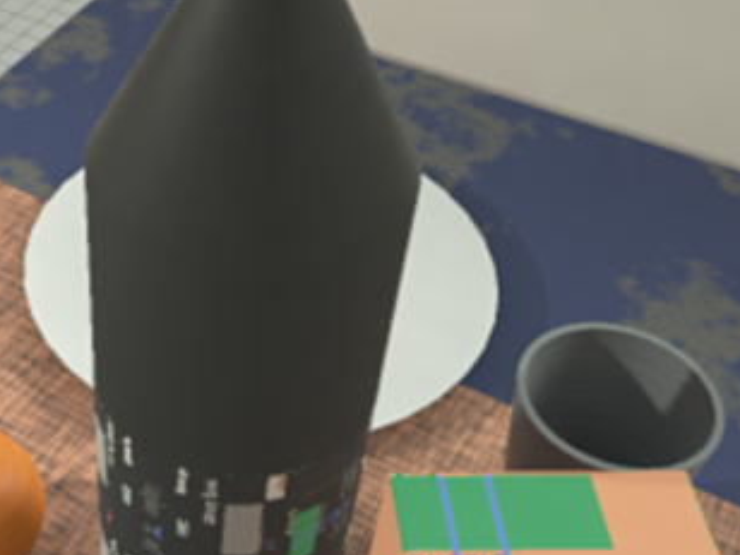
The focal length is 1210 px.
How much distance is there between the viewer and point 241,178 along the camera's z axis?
27.7 cm

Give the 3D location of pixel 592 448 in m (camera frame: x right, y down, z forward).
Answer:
(0.092, 0.072, 0.518)

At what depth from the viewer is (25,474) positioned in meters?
0.453

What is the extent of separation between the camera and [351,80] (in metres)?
0.284

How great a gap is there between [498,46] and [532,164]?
0.229 meters

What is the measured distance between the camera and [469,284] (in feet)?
2.038

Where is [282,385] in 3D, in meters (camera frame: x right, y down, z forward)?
(-0.023, 0.028, 0.312)

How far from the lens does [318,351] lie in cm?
30.9

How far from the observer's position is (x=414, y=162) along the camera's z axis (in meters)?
0.315

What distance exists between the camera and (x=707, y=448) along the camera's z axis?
44.4 cm

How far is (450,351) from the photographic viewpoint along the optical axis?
0.584 m
